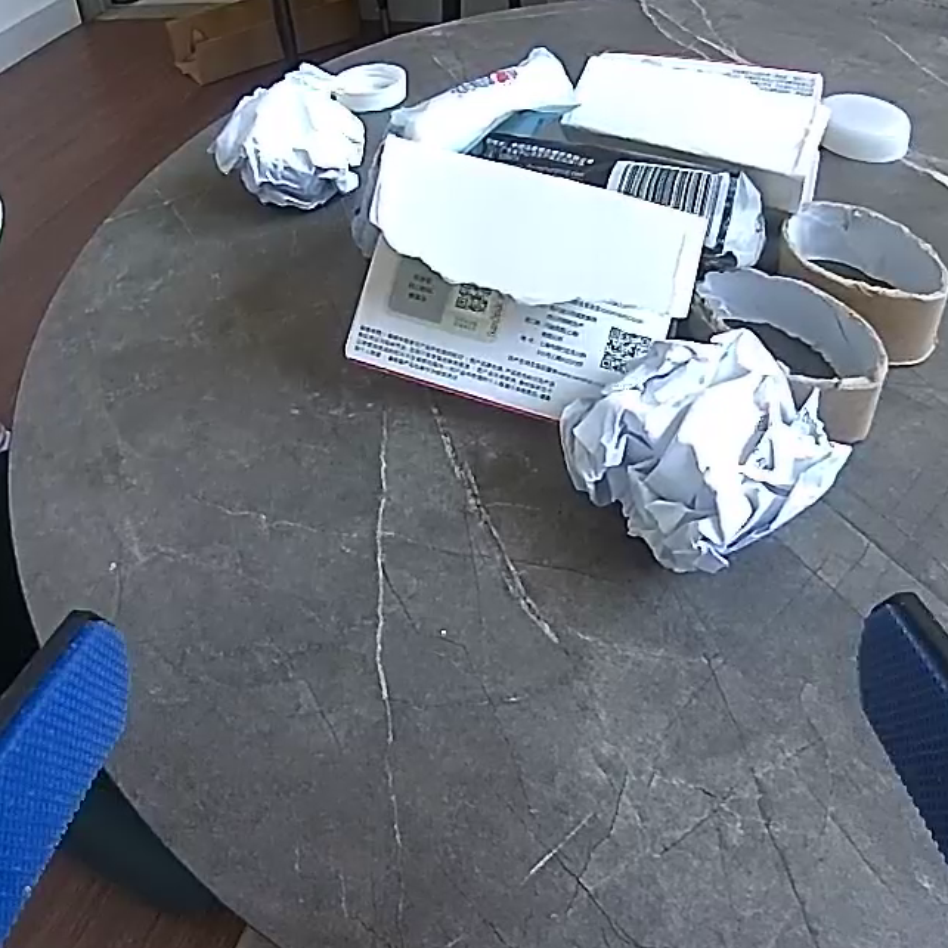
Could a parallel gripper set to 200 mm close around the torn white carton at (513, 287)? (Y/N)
Y
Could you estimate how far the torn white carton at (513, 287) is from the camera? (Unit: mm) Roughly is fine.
198 mm, roughly.
